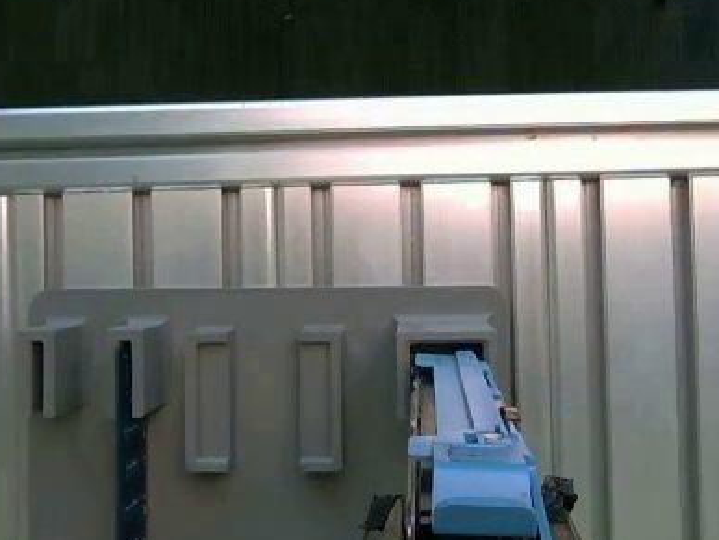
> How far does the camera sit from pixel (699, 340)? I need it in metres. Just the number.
0.314
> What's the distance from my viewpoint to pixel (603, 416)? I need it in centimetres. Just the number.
31.9
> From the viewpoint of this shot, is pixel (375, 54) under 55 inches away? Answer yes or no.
Yes
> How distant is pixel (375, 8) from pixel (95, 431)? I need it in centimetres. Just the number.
93.6
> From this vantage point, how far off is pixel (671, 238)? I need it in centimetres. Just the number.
31.3
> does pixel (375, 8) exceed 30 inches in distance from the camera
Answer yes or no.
Yes
